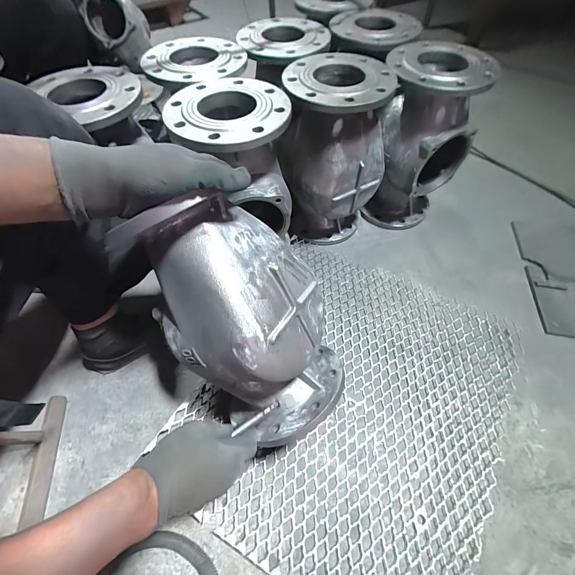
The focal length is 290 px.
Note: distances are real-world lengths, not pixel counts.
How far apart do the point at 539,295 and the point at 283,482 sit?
72.5 centimetres

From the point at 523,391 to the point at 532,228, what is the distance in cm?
47.4

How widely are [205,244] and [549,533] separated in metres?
0.714

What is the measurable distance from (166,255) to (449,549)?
0.619 metres

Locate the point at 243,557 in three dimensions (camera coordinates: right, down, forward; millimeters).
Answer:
(-70, 432, 465)

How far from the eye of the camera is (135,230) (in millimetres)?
310

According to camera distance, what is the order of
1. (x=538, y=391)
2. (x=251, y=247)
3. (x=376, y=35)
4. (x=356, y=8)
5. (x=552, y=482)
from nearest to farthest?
1. (x=251, y=247)
2. (x=552, y=482)
3. (x=538, y=391)
4. (x=376, y=35)
5. (x=356, y=8)

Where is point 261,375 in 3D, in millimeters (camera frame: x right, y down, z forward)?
(-32, 108, 358)

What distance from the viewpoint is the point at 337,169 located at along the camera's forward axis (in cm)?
61.7

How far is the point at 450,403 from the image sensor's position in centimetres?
57.8

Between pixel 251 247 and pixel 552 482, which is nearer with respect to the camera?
pixel 251 247

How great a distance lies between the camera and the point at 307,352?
0.408m

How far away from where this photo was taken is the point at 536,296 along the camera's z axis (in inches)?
27.79

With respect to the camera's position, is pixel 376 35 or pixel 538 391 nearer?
pixel 538 391

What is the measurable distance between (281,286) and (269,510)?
0.392m

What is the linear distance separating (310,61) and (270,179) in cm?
26.5

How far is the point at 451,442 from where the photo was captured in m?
0.541

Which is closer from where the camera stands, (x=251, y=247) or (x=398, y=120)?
(x=251, y=247)

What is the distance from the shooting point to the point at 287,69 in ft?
1.875

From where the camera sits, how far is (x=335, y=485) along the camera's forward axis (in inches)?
20.13

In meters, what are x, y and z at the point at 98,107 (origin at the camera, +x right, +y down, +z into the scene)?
(-0.324, -0.309, 0.499)

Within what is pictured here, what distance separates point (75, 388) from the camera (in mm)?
598

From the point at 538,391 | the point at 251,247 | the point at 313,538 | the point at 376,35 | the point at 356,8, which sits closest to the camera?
the point at 251,247
